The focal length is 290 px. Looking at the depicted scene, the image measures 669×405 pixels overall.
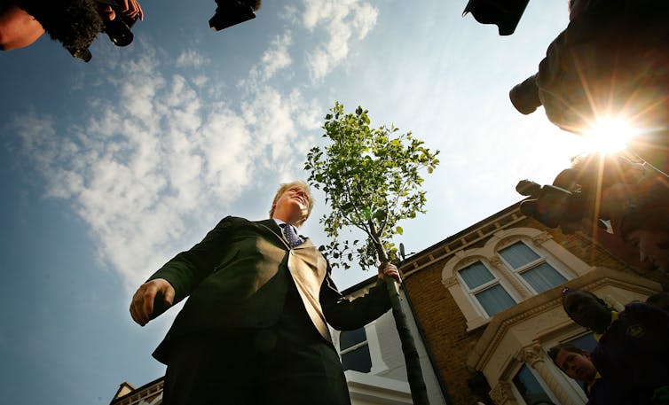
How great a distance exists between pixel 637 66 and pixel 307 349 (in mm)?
2354

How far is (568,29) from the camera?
4.97 ft

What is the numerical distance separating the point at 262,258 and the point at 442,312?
7939 mm

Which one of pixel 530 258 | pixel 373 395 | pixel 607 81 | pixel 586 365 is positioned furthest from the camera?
pixel 530 258

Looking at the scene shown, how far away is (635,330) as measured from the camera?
3.19 meters

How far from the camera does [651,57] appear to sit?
1404mm

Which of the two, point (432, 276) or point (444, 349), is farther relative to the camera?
point (432, 276)

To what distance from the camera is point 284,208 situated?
3613 mm

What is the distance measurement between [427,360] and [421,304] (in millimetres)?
1795

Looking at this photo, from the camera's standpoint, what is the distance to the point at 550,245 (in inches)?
336

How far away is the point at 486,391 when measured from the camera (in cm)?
657

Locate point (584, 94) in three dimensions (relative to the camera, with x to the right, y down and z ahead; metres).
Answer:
(1.37, -0.59, 1.60)

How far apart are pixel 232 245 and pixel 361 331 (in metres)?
8.90

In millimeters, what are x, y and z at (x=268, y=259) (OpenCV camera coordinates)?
(-505, 434, 2225)

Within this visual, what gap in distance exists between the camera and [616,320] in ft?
12.1

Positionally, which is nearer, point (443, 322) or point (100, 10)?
point (100, 10)

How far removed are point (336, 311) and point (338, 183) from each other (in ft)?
12.6

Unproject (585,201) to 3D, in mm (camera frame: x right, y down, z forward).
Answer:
(2195, -8, 2551)

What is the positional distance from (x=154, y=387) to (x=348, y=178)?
44.1 feet

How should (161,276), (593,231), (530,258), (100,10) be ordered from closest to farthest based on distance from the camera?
1. (161,276)
2. (100,10)
3. (593,231)
4. (530,258)

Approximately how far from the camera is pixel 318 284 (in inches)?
104

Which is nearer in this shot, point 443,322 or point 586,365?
point 586,365

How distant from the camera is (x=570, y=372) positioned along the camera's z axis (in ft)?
15.0
